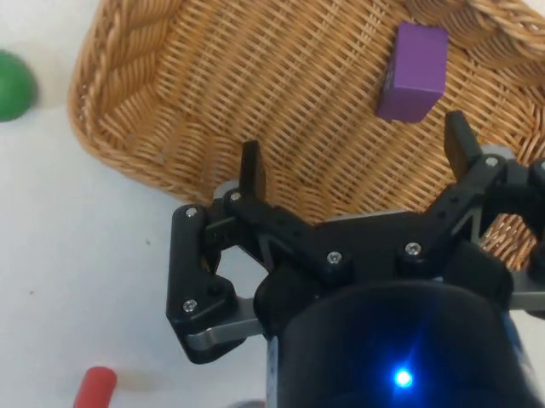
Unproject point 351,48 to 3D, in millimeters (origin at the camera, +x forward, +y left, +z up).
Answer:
(325, -48, 103)

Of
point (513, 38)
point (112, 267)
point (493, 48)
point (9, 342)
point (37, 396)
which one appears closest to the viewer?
point (513, 38)

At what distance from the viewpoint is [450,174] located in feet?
1.21

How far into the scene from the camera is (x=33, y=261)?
1.360 ft

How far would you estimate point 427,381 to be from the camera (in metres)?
0.10

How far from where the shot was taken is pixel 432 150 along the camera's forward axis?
0.36 meters

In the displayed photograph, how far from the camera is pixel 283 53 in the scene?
32.4cm

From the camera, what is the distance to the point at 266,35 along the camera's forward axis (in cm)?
31.8

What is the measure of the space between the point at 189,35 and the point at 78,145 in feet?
0.37

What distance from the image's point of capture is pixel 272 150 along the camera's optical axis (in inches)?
14.09

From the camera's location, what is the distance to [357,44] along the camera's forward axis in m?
0.32

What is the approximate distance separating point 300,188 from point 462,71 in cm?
12.9

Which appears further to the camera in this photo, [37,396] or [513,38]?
[37,396]

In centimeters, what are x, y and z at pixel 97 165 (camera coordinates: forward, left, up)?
(37.0, 12.6, 3.4)

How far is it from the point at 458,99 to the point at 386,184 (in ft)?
0.24

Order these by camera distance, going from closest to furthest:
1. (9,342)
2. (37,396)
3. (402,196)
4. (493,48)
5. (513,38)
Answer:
1. (513,38)
2. (493,48)
3. (402,196)
4. (9,342)
5. (37,396)

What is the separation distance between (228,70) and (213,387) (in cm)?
30.7

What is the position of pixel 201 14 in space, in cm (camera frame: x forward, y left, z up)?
(31.2, 4.3, 11.9)

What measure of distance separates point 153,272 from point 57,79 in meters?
0.17

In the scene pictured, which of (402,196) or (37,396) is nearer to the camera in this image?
(402,196)

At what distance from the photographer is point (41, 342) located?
462 millimetres

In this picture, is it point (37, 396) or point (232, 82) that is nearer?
point (232, 82)

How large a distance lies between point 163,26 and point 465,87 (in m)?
0.19
